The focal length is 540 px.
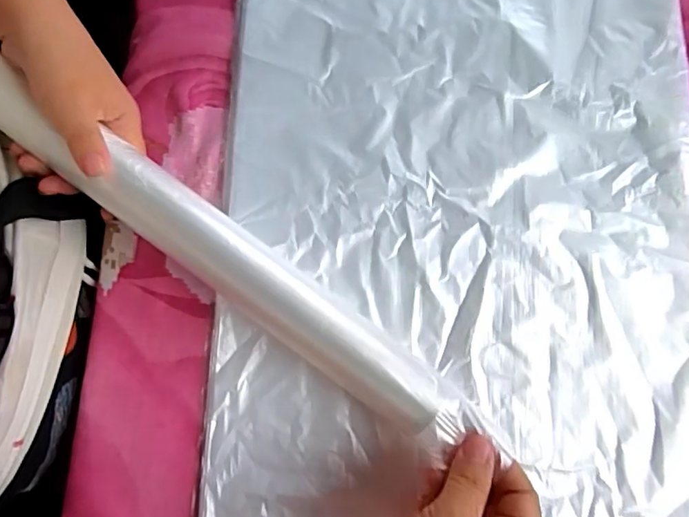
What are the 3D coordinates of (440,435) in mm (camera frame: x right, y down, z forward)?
(50, 96, 309)

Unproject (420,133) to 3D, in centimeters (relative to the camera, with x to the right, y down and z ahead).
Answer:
(5.0, -8.5, 36.7)

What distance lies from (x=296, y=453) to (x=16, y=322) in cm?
18.1

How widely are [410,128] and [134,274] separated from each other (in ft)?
0.678

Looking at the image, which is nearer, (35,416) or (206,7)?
(35,416)

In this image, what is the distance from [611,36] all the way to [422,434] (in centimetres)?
29.9

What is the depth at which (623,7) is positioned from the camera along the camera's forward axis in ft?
1.294

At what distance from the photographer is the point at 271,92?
0.361 meters

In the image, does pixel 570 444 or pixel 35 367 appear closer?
pixel 35 367

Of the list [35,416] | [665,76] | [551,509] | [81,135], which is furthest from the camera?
[665,76]

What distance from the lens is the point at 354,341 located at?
313 mm

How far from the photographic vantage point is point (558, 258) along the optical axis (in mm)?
364

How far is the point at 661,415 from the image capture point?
35.8 cm

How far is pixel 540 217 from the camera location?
1.193 ft

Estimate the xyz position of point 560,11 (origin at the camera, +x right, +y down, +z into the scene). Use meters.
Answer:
(0.151, -0.175, 0.392)

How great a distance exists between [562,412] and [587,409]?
0.59 inches

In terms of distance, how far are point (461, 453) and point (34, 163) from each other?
0.295 m

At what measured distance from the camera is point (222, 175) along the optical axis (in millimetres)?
351

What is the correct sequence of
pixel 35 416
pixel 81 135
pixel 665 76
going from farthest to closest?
pixel 665 76 > pixel 35 416 > pixel 81 135

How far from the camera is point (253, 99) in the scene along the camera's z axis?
361 millimetres

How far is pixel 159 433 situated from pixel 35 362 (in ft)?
0.278

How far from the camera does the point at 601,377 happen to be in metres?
0.359

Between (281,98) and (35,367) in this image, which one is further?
(281,98)
